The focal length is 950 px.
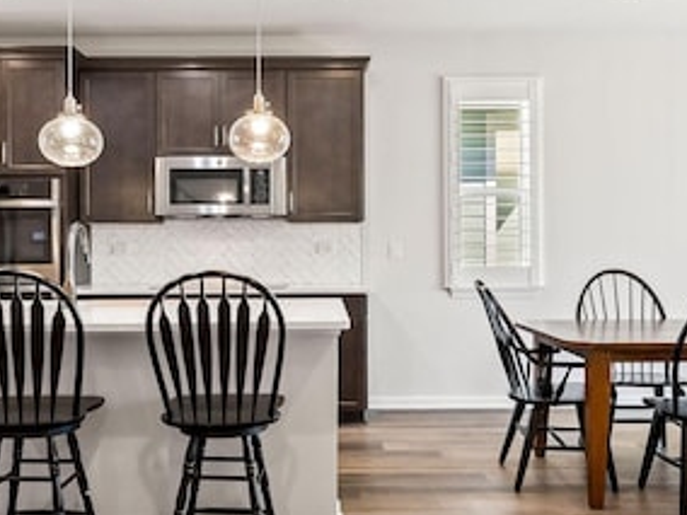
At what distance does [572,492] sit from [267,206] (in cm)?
276

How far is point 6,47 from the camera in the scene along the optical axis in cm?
584

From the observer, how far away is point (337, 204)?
6211 millimetres

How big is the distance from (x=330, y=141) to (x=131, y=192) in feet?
4.41

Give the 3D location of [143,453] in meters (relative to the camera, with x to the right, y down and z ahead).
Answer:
(-0.75, 0.74, 3.55)

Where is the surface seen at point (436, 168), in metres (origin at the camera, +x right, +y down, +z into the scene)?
(0.64, -0.62, 6.56)

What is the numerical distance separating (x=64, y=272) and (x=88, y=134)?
2.03 metres

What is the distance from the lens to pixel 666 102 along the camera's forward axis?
6.61 meters

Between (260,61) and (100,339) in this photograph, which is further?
(260,61)

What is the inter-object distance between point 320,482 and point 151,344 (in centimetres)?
91

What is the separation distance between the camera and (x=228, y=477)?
3292 mm

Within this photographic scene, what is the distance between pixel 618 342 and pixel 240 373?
1.72 metres

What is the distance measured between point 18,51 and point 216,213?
62.1 inches

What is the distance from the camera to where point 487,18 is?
612cm

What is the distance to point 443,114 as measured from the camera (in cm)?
654

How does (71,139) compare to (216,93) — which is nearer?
(71,139)

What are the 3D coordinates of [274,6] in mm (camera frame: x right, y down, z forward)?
(-426, -1544, 5832)

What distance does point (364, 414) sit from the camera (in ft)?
19.7

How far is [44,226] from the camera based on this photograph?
5.92 meters

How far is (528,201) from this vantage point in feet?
21.5

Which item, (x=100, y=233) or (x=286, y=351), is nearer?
(x=286, y=351)
